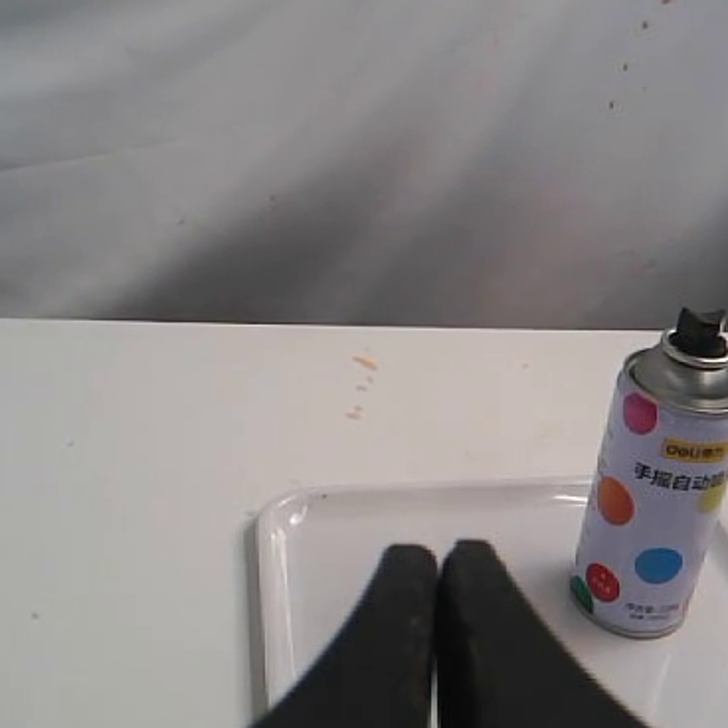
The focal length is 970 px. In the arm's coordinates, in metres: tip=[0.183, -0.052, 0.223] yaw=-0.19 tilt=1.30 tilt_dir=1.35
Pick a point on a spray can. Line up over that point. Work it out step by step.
Spray can: pixel (681, 396)
Going straight down, the gripper lands: below the picture
Gap right in the picture ≈ 0.124 m
Gap up in the picture ≈ 0.264 m
Picture right, in the arm's axes = (cos(yaw), sin(yaw)) = (cos(-0.19), sin(-0.19)) = (0.982, -0.189)
Picture up, in the arm's axes = (-sin(yaw), cos(yaw)) = (0.189, 0.982)
Move = gap right * picture right + gap up * picture up = 0.124 * (0.982, -0.189) + 0.264 * (0.189, 0.982) = (0.172, 0.236) m
New position = tip + move = (0.183, -0.052) + (0.172, 0.236) = (0.355, 0.184) m
Length of the move = sqrt(0.172^2 + 0.236^2) = 0.292 m
Lined up before moving (within 0.02 m)? 0.292 >= 0.02, so no
